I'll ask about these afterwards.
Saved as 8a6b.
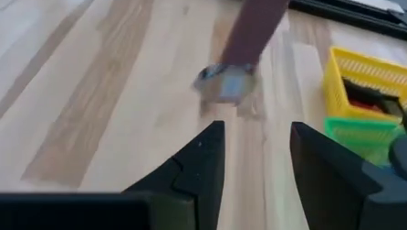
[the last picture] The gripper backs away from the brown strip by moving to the right.
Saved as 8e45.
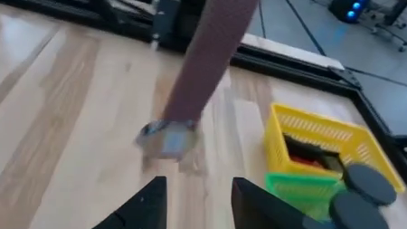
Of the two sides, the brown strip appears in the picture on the left.
